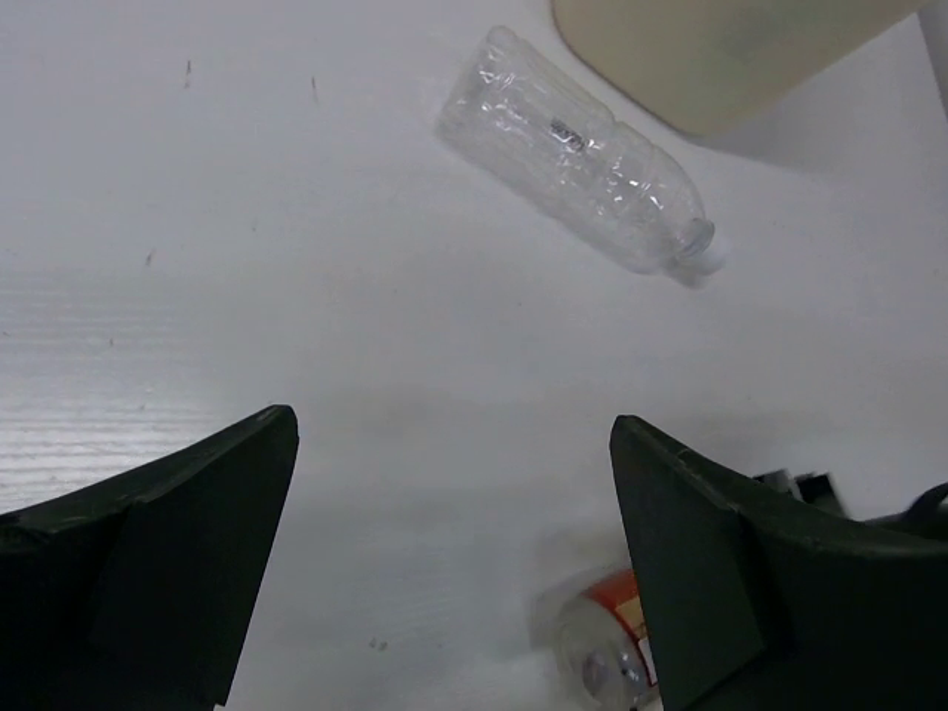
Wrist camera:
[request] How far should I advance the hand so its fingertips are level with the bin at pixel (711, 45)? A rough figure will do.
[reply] 32 cm ahead.
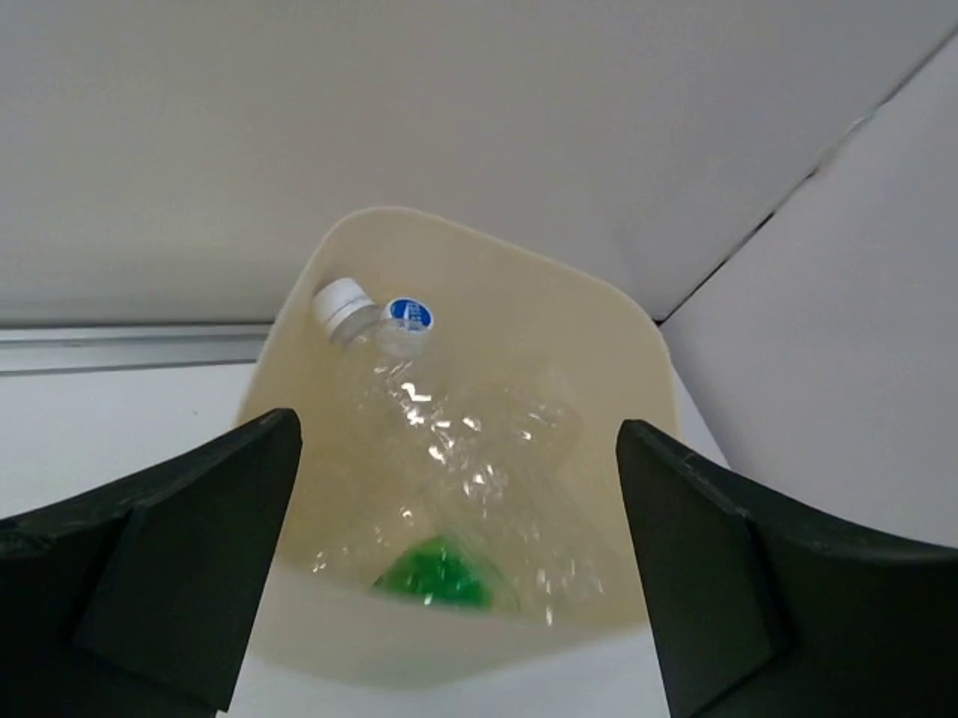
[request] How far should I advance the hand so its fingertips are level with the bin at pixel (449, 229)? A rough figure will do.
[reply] 18 cm ahead.
